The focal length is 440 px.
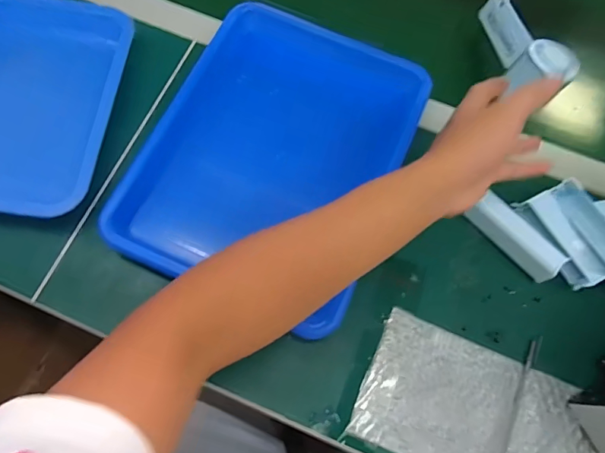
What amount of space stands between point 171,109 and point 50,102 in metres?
0.25

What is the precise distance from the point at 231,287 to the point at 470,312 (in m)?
0.26

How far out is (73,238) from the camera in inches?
16.93

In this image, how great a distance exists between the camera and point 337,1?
0.85 meters

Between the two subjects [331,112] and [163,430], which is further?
[331,112]

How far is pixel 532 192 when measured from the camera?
0.48 metres

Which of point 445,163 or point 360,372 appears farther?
point 360,372

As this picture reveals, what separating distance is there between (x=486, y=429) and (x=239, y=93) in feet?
1.36

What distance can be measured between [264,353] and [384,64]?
1.123 feet

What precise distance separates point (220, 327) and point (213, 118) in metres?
0.26

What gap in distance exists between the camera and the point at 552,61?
1.565ft

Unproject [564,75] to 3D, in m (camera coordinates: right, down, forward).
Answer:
(0.278, -0.162, 0.489)

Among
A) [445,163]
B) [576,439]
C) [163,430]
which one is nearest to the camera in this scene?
[163,430]

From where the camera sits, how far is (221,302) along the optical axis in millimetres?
302

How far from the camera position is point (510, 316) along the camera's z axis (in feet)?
1.50

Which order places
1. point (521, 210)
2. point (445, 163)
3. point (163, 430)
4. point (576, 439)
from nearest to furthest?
point (163, 430) < point (445, 163) < point (576, 439) < point (521, 210)

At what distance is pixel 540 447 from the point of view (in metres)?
0.41

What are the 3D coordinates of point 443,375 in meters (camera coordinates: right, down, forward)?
(0.132, 0.140, 0.425)

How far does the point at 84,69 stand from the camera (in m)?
0.59

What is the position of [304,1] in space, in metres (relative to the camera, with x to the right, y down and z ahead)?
(0.002, -0.443, 0.864)

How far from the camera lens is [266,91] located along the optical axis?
0.49 metres

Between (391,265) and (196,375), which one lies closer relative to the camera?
(196,375)

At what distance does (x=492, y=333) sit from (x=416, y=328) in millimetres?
78
